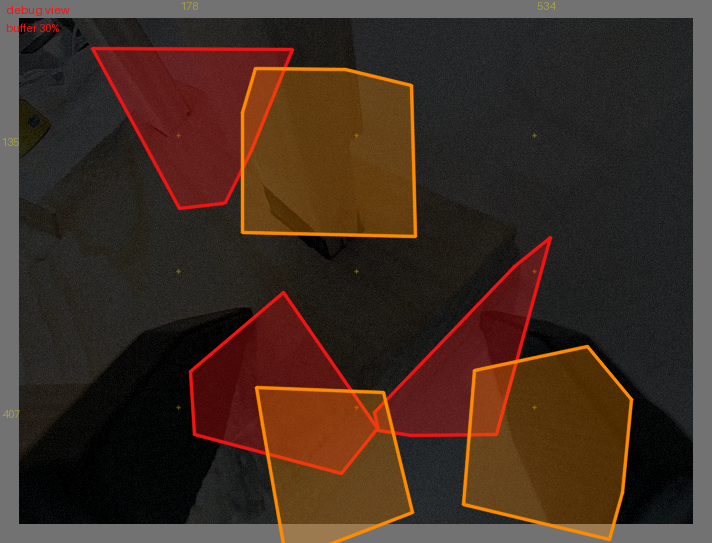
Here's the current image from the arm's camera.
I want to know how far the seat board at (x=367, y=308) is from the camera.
About 9.1 centimeters
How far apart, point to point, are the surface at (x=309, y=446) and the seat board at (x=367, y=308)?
About 3.7 centimeters
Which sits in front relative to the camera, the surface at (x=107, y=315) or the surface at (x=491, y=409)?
The surface at (x=491, y=409)
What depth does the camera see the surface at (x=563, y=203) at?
About 12.5 centimeters
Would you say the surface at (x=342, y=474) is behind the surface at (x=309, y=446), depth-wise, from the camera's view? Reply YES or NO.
YES
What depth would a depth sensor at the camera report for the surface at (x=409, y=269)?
About 9.3 centimeters
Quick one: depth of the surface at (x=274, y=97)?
About 6.8 centimeters
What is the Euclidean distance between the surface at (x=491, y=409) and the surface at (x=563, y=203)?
About 8.0 centimeters
